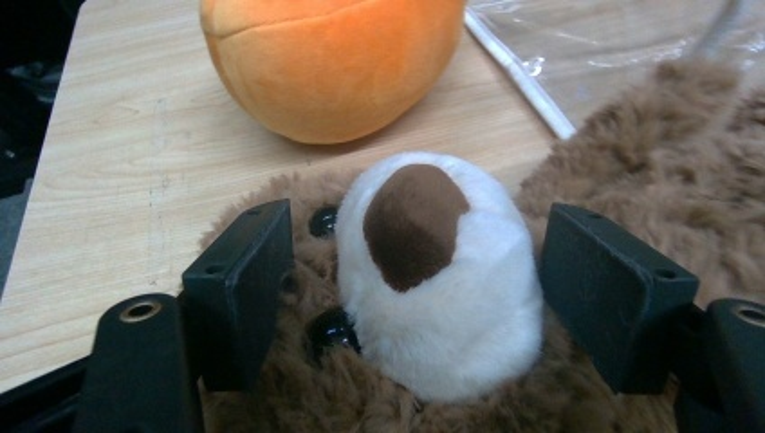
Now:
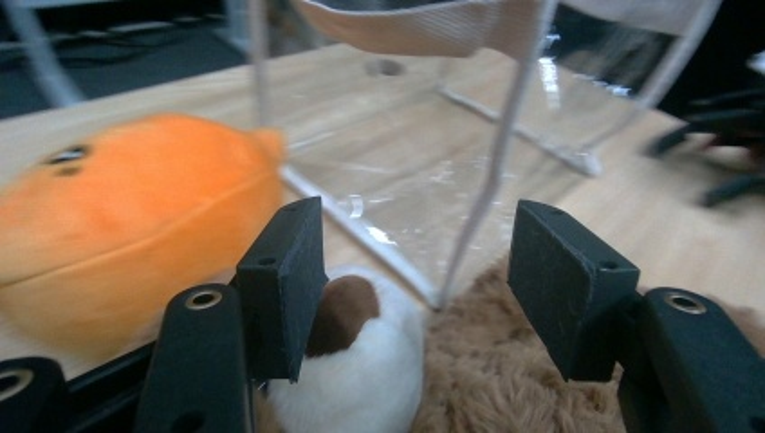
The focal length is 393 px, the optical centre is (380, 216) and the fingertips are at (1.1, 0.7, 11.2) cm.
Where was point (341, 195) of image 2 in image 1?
[528, 57]
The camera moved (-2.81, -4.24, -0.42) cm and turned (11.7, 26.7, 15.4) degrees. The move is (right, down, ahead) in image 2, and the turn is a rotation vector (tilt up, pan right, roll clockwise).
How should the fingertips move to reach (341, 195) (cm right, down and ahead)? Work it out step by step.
Same point in image 1: (528, 57)
Lens distortion: small
Corrected for the turn = (528, 57) rotated by (-11.7, -26.7, -15.4) degrees = (305, 142)
Shift in y = 142 - 195 = -53 px
Pixels from centre = 142 - 216 = -74 px
Depth = (focal length * move down - pixels from centre * move ahead) / shift = (393 * (-4.24) - (-74) * (-0.42)) / (-53) = (-1666.32 - 31.08) / (-53) = -1697.4 / (-53) = 32.0 cm
Right of the camera = (x - centre x) * depth / focal length = (341 - 380) * 32.0 / 393 = -3.2 cm
Down from the camera = (y - centre y) * depth / focal length = (195 - 216) * 32.0 / 393 = -1.7 cm
From the fingertips = (right, down, depth) - fingertips = (-3.2, -1.7, 32.0) - (1.1, 0.7, 11.2) = (-4.3, -2.4, 20.8) cm
Between the fingers? no
